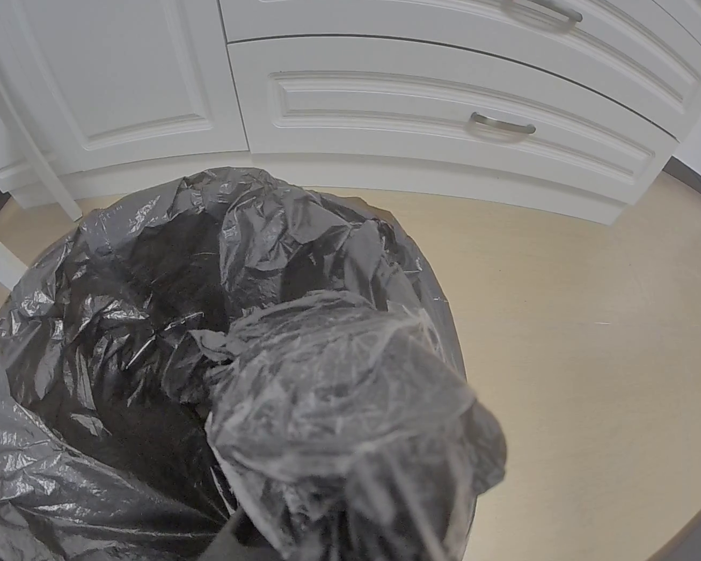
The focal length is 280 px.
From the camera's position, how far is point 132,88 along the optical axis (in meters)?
0.309

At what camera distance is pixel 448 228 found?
0.472 m

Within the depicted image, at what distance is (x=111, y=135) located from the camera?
36.9 centimetres

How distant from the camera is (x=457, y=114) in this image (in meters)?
0.373

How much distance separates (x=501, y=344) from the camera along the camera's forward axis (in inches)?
14.09

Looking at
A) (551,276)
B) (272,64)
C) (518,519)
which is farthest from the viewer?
(551,276)

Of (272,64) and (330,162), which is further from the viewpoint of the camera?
(330,162)

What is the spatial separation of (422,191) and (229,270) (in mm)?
489

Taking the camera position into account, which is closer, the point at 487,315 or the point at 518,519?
the point at 518,519

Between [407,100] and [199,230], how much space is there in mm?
390

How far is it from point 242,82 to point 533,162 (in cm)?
48.4

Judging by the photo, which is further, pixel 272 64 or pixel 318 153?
pixel 318 153

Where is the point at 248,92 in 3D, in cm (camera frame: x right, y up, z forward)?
(-14.2, 27.7, 34.5)

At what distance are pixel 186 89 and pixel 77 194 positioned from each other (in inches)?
17.65

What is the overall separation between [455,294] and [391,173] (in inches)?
9.40

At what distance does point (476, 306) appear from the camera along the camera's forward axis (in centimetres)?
38.9

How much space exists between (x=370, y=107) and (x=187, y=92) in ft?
0.908

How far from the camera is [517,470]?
0.266 m

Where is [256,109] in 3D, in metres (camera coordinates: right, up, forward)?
(-0.136, 0.261, 0.371)

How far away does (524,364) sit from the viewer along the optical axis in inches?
13.51

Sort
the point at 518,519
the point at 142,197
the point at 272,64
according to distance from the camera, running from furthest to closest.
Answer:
the point at 272,64
the point at 518,519
the point at 142,197

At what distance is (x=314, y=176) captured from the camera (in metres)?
0.489

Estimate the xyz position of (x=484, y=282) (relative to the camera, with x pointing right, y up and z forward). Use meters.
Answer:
(0.209, -0.001, 0.414)
